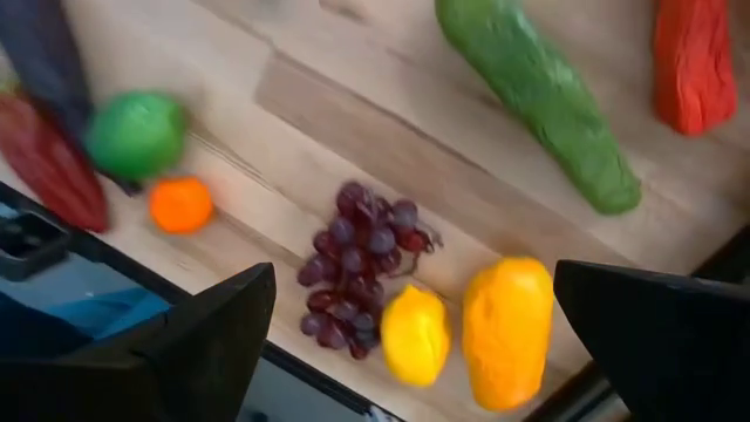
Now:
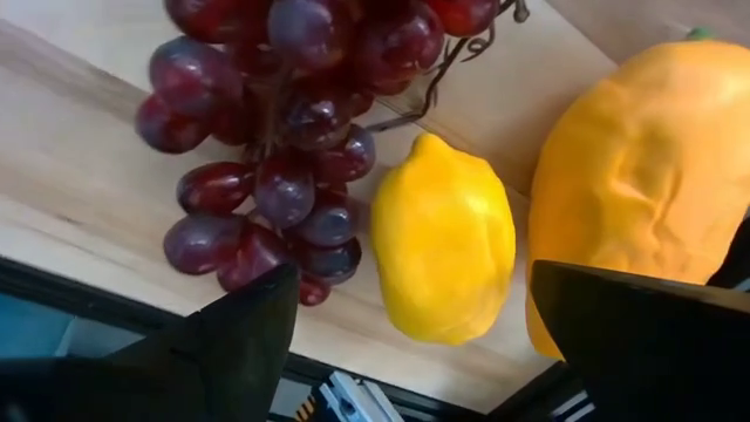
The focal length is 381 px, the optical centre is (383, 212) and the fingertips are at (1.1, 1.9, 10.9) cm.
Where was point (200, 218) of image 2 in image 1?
[314, 313]
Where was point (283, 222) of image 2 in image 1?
[345, 318]
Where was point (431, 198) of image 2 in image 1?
[404, 314]
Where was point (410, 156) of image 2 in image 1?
[399, 294]
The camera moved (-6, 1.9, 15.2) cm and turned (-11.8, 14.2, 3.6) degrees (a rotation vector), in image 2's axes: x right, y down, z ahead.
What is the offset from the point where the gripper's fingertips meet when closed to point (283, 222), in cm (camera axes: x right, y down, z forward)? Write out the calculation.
Match in image 1: (345, 318)
Lens distortion: small
With the camera's turn undone = (345, 318) rotated by (11.8, -14.2, -3.6) degrees = (253, 245)
Disparity in x = 253 - 283 = -30 px
Pixels from centre = 253 - 383 = -130 px
Depth = (focal length × move right - pixels from centre × move ahead) / disparity = (381 × (-6) - (-130) × 15.2) / (-30) = (-2286 - (-1976)) / (-30) = -310 / (-30) = 10.3 cm
Right of the camera = (x - centre x) × depth / focal length = (283 - 383) × 10.3 / 381 = -2.7 cm
Down from the camera = (y - centre y) × depth / focal length = (222 - 212) × 10.3 / 381 = 0.3 cm
Offset = (right, down, depth) - fingertips = (-2.7, 0.3, 10.3) - (1.1, 1.9, 10.9) = (-3.8, -1.6, -0.6) cm
If I closed now, would that point be between the fingertips? maybe
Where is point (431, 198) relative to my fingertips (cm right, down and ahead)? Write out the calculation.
Match in image 1: (404, 314)
Lens distortion: small
With the camera's turn undone = (404, 314) rotated by (11.8, -14.2, -3.6) degrees = (313, 235)
Disparity in x = 313 - 431 = -118 px
Pixels from centre = 313 - 383 = -70 px
Depth = (focal length × move right - pixels from centre × move ahead) / disparity = (381 × (-6) - (-70) × 15.2) / (-118) = (-2286 - (-1064)) / (-118) = -1222 / (-118) = 10.4 cm
Right of the camera = (x - centre x) × depth / focal length = (431 - 383) × 10.4 / 381 = 1.3 cm
Down from the camera = (y - centre y) × depth / focal length = (198 - 212) × 10.4 / 381 = -0.4 cm
Offset = (right, down, depth) - fingertips = (1.3, -0.4, 10.4) - (1.1, 1.9, 10.9) = (0.2, -2.3, -0.5) cm
If I closed now, would that point be between the fingertips? no
